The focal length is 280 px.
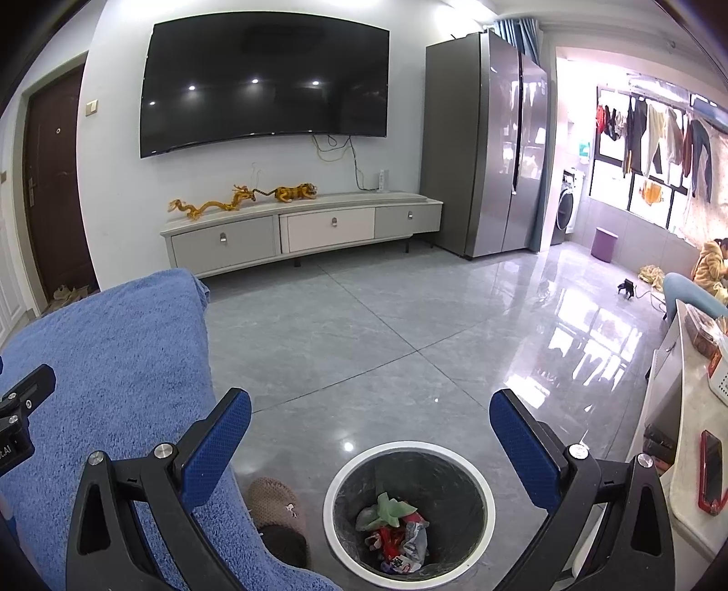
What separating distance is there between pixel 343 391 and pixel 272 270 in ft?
3.452

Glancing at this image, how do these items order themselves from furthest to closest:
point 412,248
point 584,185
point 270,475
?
point 584,185 > point 412,248 > point 270,475

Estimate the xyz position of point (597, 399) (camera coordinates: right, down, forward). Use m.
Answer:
(0.875, 0.347, 0.775)

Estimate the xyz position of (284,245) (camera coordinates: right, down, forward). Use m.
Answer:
(-0.473, -0.352, 1.466)

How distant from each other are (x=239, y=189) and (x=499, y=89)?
1772mm

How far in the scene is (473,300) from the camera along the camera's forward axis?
140.6 centimetres

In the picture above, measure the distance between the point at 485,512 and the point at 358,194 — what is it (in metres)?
1.841

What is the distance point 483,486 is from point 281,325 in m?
0.995

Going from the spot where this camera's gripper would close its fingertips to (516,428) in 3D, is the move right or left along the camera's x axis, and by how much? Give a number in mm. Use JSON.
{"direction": "right", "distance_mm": 51}

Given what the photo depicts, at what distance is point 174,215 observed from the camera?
1251mm

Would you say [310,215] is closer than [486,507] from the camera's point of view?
No

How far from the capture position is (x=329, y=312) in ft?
4.122

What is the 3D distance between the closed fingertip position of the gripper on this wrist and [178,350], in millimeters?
277

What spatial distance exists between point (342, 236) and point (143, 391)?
151.3 centimetres

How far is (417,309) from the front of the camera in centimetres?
130.8

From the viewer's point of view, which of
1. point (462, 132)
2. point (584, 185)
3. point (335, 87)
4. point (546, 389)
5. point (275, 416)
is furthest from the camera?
point (584, 185)

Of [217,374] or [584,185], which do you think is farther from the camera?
[584,185]

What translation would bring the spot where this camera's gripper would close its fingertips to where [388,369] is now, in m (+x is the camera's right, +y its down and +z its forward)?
(0.061, 0.168, 0.820)

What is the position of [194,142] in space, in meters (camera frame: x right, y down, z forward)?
(-0.942, -0.895, 1.080)

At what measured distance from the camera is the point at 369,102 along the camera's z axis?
4.836 ft

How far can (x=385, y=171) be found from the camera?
184.6 cm

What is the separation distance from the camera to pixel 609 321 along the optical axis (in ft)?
4.234

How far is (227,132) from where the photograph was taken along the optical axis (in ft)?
3.801

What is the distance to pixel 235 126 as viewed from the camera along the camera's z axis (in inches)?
45.89

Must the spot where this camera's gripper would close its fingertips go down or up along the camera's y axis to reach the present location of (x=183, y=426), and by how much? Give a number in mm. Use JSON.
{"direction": "down", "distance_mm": 68}

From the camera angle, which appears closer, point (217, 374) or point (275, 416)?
point (275, 416)
